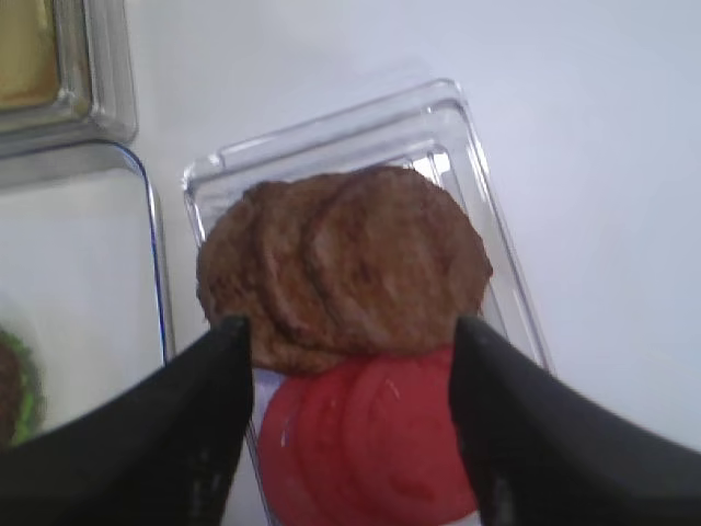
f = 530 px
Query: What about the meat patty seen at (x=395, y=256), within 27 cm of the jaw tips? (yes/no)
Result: yes
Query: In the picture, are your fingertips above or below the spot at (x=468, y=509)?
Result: above
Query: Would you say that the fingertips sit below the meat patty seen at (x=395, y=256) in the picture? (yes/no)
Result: yes
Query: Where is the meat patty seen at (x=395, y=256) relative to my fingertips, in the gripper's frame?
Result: 2.0 cm right, 2.2 cm down and 11.1 cm forward
